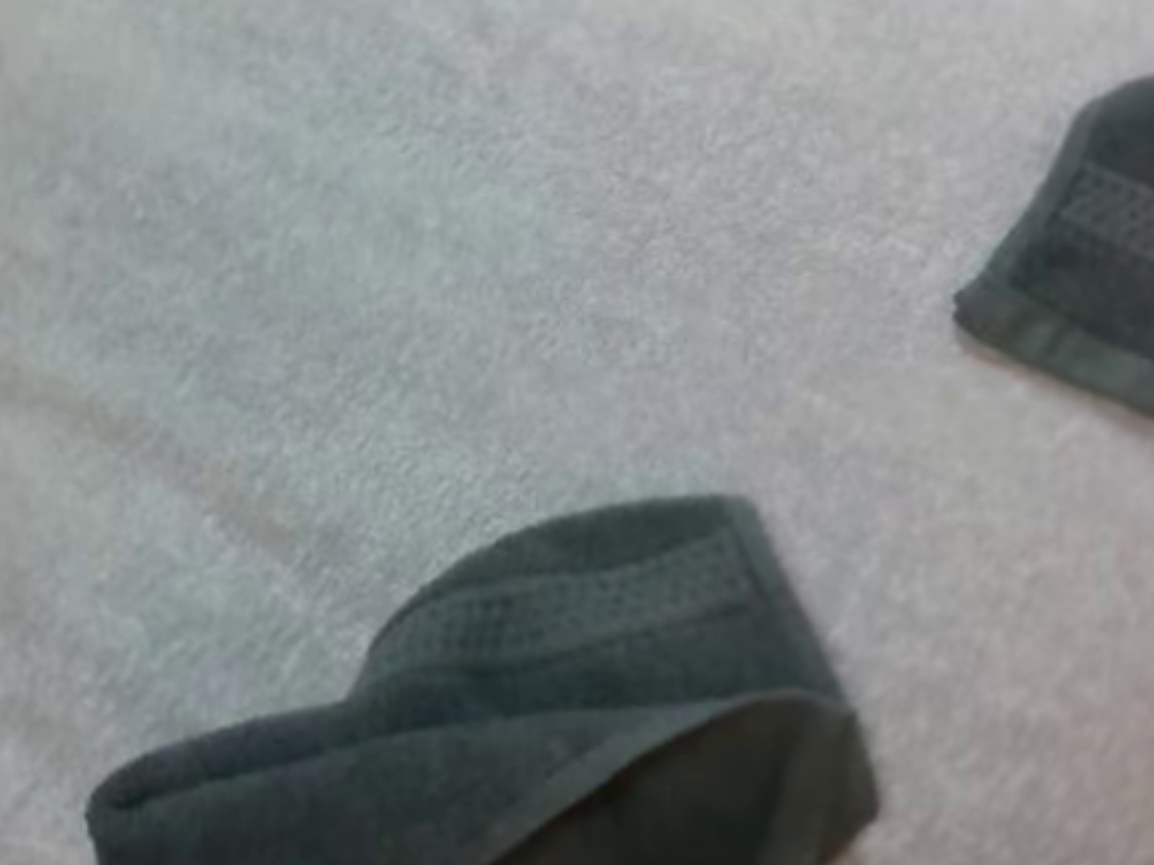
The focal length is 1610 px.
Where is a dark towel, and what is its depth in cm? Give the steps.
Location: (537, 855)
Edge pixels: (88, 813), (871, 813)
Apparent size = 871 − 88 = 783 px
Physical size ≈ 23.0 cm
Depth = focal length × physical size ÷ apparent size = 1610 × 23.0 ÷ 783 = 47.3 cm
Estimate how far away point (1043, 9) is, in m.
0.58
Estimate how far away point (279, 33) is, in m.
0.64
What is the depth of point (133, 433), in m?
0.57
